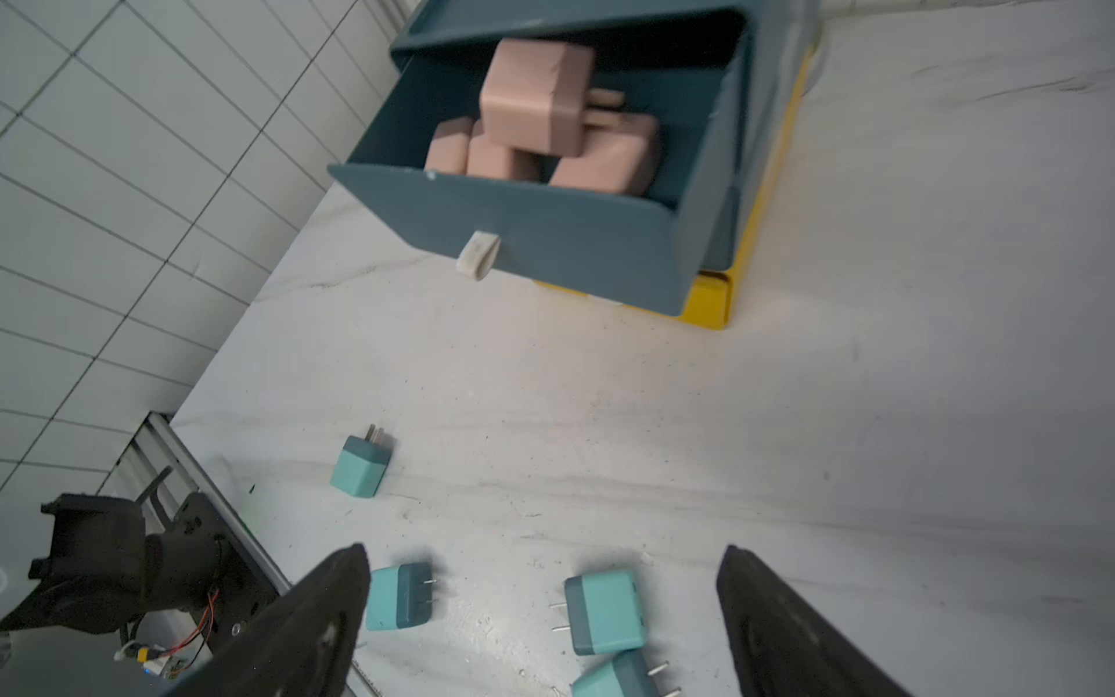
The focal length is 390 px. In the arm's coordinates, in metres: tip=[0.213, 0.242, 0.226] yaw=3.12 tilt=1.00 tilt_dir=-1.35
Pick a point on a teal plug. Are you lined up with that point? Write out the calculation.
Teal plug: pixel (366, 456)
Where the gripper would land if lowered straight down: (652, 574)
Error right in the image ≈ -0.249 m
Error up in the image ≈ 0.089 m
Image right, in the arm's axes = (cos(yaw), sin(yaw)) = (cos(3.12), sin(3.12)) = (-1.000, 0.022)
Image up, in the arm's axes = (-sin(yaw), cos(yaw)) = (-0.022, -1.000)
Move = error right · image right + error up · image up = -0.249 · (-1.000, 0.022) + 0.089 · (-0.022, -1.000) = (0.247, -0.094) m
Target = tip + move = (0.213, 0.242) + (0.247, -0.094) = (0.460, 0.148) m
Distance to move = √(0.247² + (-0.094)²) = 0.264 m
Lined up (within 0.02 m)? 0.264 ≥ 0.02, so no
